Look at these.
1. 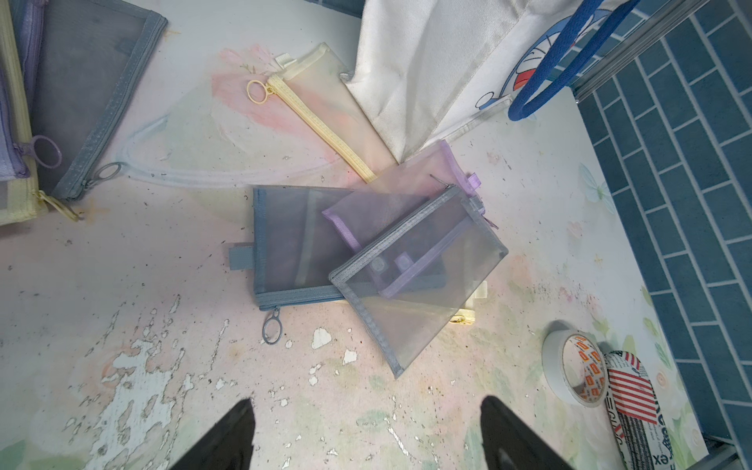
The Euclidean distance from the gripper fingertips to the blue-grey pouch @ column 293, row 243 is 21.4 cm.
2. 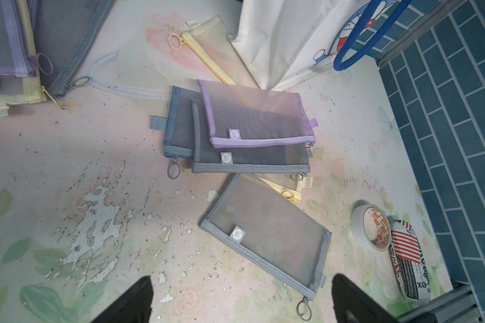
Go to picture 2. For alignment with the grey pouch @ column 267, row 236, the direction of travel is right.
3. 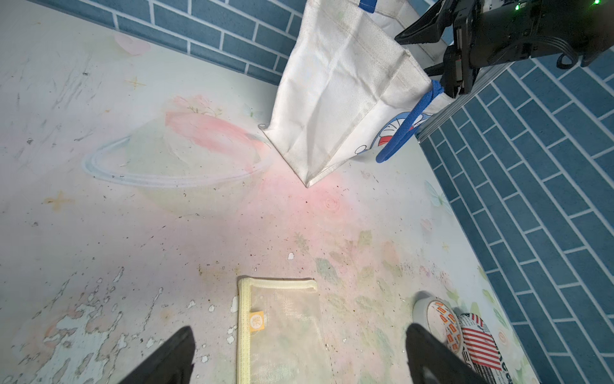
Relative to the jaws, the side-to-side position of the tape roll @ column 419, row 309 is 21.6 cm right.
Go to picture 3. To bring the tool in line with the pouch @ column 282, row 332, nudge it left.
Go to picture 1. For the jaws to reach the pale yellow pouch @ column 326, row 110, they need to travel 5.6 cm left, 8.6 cm up and 33.1 cm forward.
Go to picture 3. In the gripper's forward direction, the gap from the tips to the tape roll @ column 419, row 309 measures 20.7 cm.
